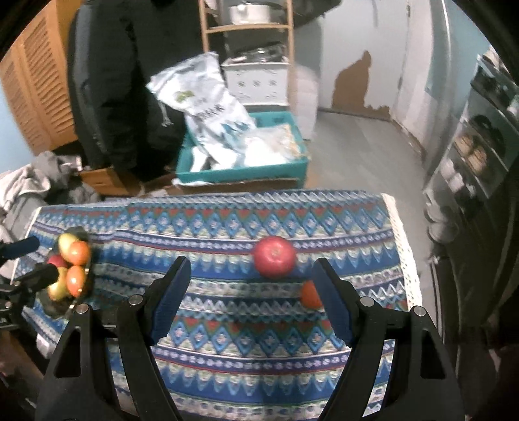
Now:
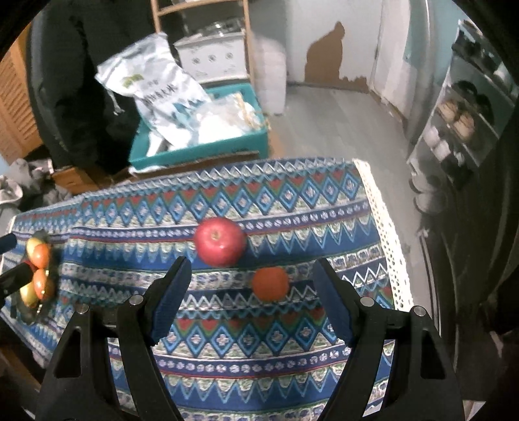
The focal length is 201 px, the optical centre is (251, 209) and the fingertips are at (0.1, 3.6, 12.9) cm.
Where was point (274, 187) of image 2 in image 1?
[318, 213]
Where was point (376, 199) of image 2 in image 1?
[399, 229]
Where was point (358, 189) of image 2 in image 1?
[385, 220]
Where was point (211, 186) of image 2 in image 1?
[264, 208]
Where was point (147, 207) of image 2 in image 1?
[202, 221]
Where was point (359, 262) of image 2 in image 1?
[383, 279]
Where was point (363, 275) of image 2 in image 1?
[386, 290]
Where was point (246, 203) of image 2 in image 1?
[294, 225]
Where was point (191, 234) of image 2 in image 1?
[245, 248]
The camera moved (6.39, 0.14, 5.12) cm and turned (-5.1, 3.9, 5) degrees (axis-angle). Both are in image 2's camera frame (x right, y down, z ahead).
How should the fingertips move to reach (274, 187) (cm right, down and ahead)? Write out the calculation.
In image 1: (318, 213)
Lens distortion: too large to triangulate
Depth by eye ≈ 32.2 cm
Right of the camera = (x - centre x) * depth / focal length = (274 - 251) * 32.2 / 201 = 3.7 cm
Down from the camera = (y - centre y) * depth / focal length = (187 - 209) * 32.2 / 201 = -3.5 cm
From the fingertips = (right, down, depth) - fingertips = (3.7, -3.5, 32.2) - (0.1, 3.6, 12.9) = (3.6, -7.1, 19.3) cm
Between the fingers? no
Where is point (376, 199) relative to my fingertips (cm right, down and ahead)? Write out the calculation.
In image 1: (399, 229)
Lens distortion: too large to triangulate
Depth by eye ≈ 28.0 cm
Right of the camera ≈ 20.4 cm
Down from the camera ≈ -1.6 cm
From the fingertips = (right, down, depth) - fingertips = (20.4, -1.6, 28.0) - (0.1, 3.6, 12.9) = (20.3, -5.2, 15.1) cm
Between the fingers? no
